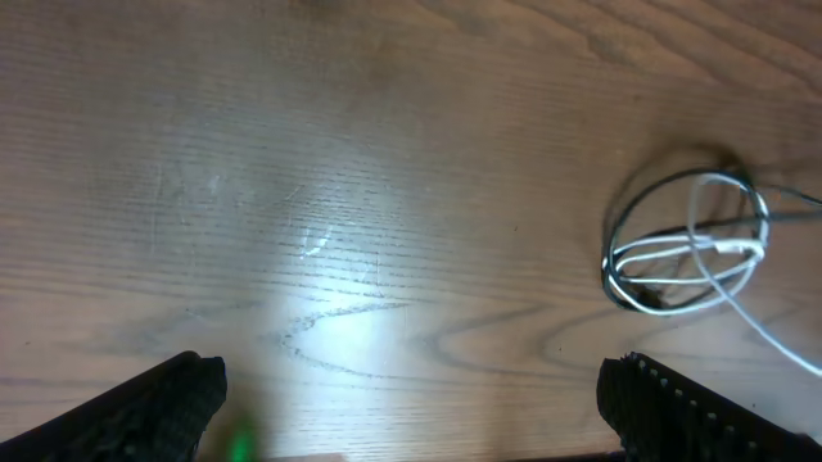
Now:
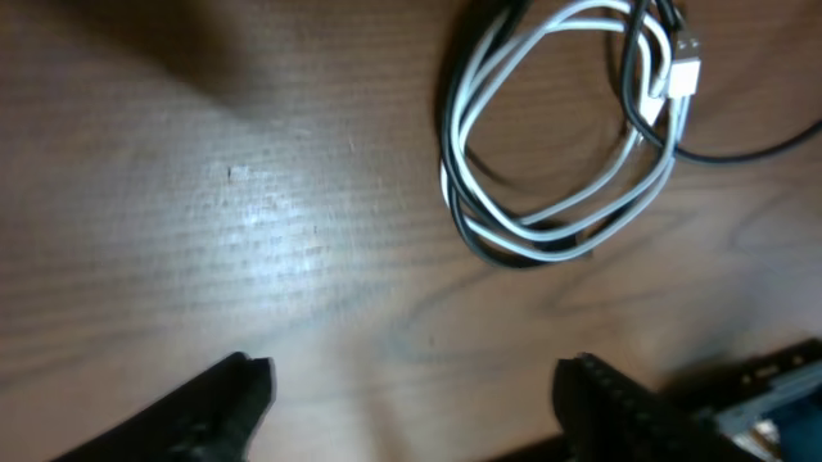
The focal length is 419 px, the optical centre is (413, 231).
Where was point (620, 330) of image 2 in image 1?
hidden
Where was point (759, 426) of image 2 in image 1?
out of view
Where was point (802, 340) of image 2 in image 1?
[798, 435]
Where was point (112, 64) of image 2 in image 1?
[499, 175]
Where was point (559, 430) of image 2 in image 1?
[606, 450]
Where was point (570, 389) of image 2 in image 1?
on the gripper
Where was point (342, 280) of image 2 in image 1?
[534, 297]
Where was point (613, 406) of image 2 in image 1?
on the gripper
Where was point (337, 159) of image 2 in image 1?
[561, 233]
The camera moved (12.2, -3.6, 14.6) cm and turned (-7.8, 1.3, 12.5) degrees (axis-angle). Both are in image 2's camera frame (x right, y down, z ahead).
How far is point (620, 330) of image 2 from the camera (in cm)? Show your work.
In image 1: hidden, so can't triangulate
Depth by eye ≈ 28.7 cm
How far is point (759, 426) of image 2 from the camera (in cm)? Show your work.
In image 1: out of view, so can't triangulate
Depth by eye ≈ 39.3 cm
